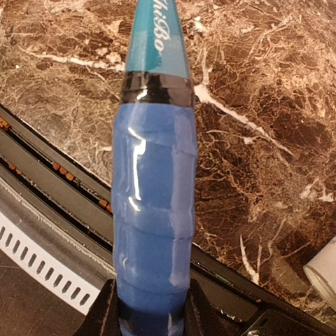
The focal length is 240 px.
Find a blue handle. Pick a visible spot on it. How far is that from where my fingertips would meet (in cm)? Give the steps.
Where the fingertips would meet: at (151, 290), depth ~ 9.4 cm
Blue handle: at (154, 203), depth ~ 6.9 cm
Ahead = object depth - fingertip depth = 6.9 - 9.4 = -2.5 cm
Right of the fingertips ~ 0.1 cm
Down from the fingertips ~ -4.2 cm
Total distance = sqrt(ahead**2 + right**2 + down**2) = sqrt((-2.5)**2 + 0.1**2 + (-4.2)**2) = 4.9 cm
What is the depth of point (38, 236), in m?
0.208
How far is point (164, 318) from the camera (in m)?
0.072
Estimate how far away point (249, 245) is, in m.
0.198
